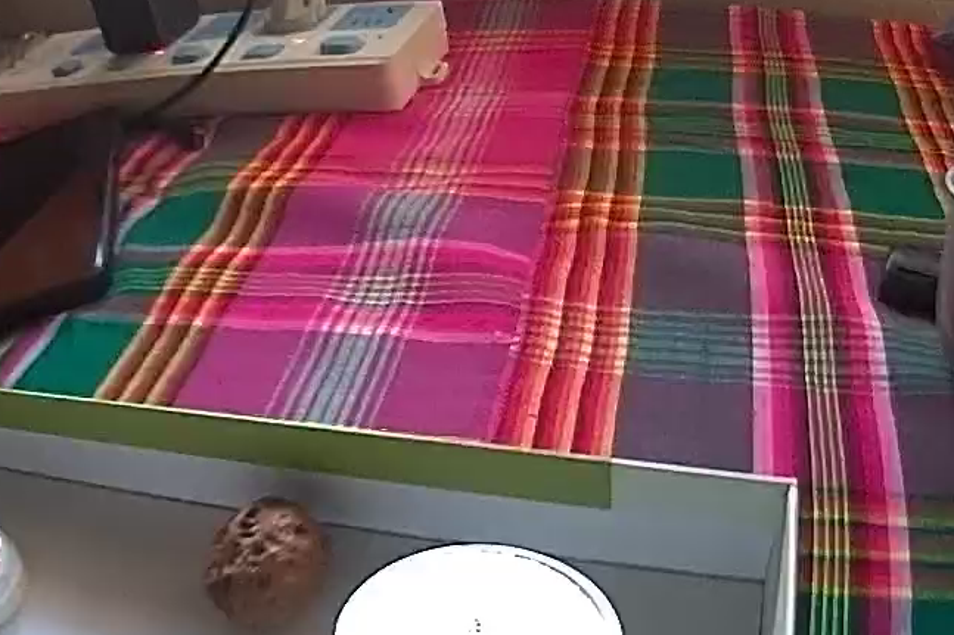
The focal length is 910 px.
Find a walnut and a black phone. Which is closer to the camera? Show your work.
Walnut: pixel (264, 569), depth ≈ 18.8 cm
Black phone: pixel (43, 223), depth ≈ 33.3 cm
Depths: 18.8 < 33.3
Closer to the camera: walnut
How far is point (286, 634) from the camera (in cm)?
20.1
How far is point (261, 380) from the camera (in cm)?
26.3
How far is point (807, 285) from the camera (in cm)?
26.4
